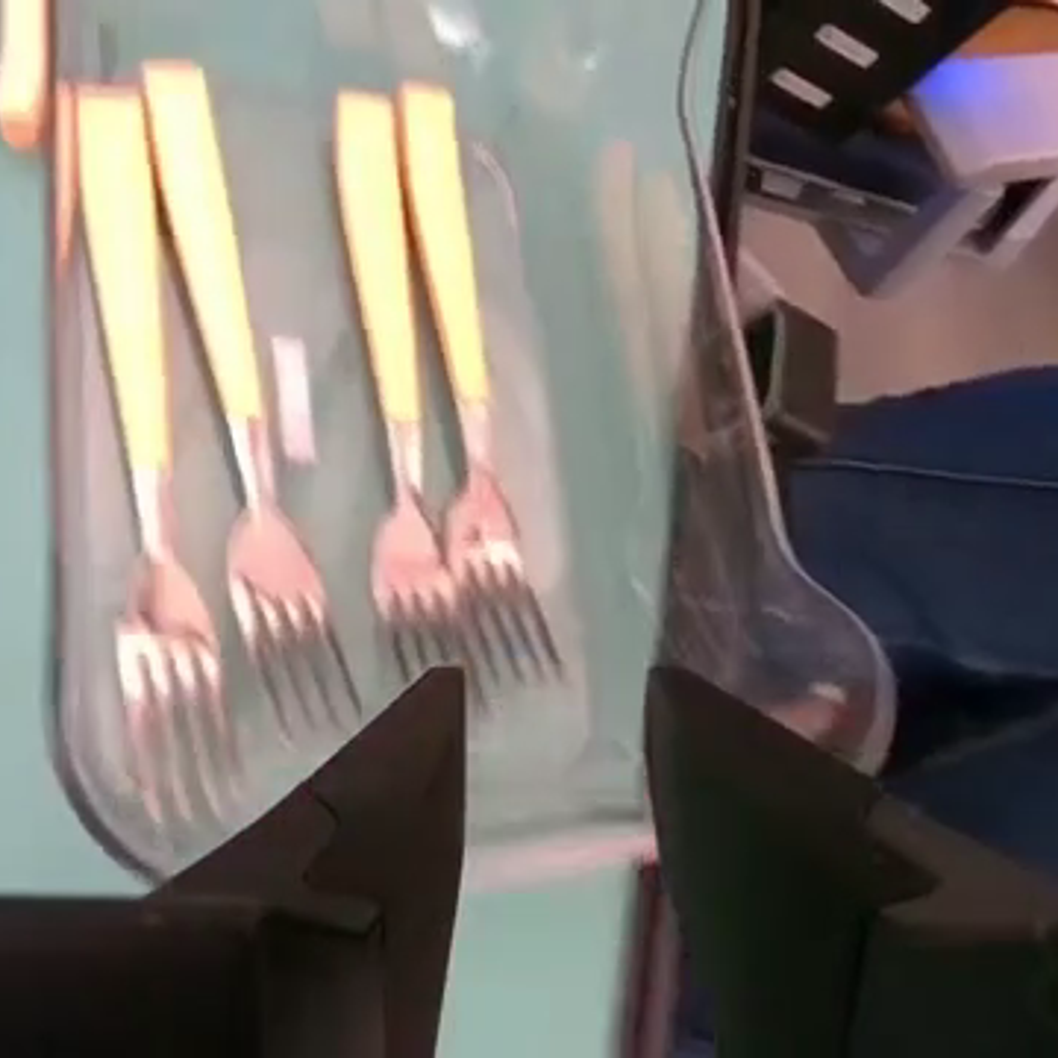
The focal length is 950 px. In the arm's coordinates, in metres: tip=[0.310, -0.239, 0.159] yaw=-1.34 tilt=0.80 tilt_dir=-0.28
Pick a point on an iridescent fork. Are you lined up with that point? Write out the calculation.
Iridescent fork: pixel (274, 586)
Spot straight below the gripper: (226, 794)
Gap right in the image ≈ 0.008 m
Gap up in the image ≈ 0.057 m
Image right, in the arm's axes = (cos(yaw), sin(yaw)) = (cos(-1.34), sin(-1.34)) = (0.229, -0.973)
Image up, in the arm's axes = (-sin(yaw), cos(yaw)) = (0.973, 0.229)
Move = gap right × image right + gap up × image up = 0.008 × (0.229, -0.973) + 0.057 × (0.973, 0.229) = (0.057, 0.005) m
Target = tip + move = (0.310, -0.239) + (0.057, 0.005) = (0.367, -0.234) m
Distance to move = √(0.057² + 0.005²) = 0.057 m
Lined up (within 0.02 m)? 0.057 ≥ 0.02, so no
